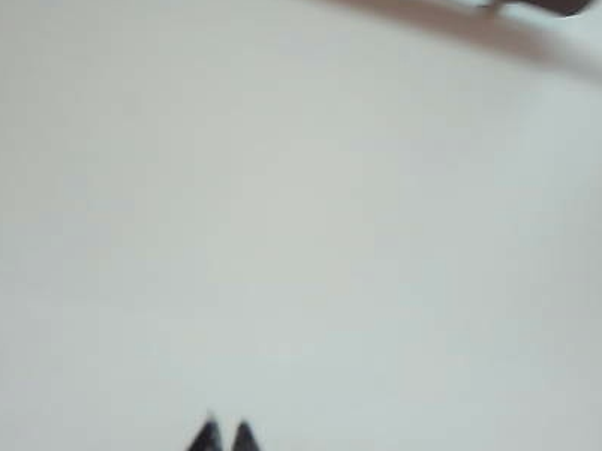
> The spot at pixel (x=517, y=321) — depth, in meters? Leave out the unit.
0.357
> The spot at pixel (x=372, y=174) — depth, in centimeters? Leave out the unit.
40.5
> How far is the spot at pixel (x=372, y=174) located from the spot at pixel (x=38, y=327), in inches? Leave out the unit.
8.6
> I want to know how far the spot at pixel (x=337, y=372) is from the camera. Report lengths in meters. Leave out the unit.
0.287
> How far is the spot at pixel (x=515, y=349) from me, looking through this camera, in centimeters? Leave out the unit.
34.1
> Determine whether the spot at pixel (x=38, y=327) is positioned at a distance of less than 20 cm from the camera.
No.
